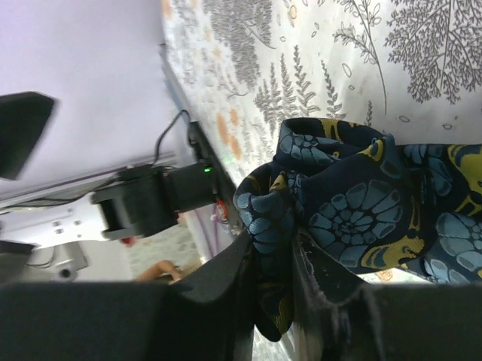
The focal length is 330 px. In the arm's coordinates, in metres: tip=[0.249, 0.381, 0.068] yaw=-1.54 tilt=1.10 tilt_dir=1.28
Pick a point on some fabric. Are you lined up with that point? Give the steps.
Fabric: at (465, 213)
Going straight down, the gripper lands at: (377, 187)
Offset right in the picture ~ 0.051 m
Offset up in the picture ~ 0.021 m (measured parallel to the ground, though from here the point appears below the landing spot)
Picture right, in the arm's axes = (cos(yaw), sin(yaw)) = (cos(-1.54), sin(-1.54)) = (0.031, -1.000)
Picture up, in the arm's axes = (-sin(yaw), cos(yaw)) = (1.000, 0.031)
Move = offset right * picture right + offset up * picture up = 0.051 * (0.031, -1.000) + 0.021 * (1.000, 0.031) = (0.023, -0.050) m
New position = tip + move = (0.249, 0.381) + (0.023, -0.050) = (0.272, 0.331) m
Distance to move = sqrt(0.023**2 + (-0.050)**2) = 0.055 m
Lined up (within 0.02 m)? 0.055 >= 0.02, so no
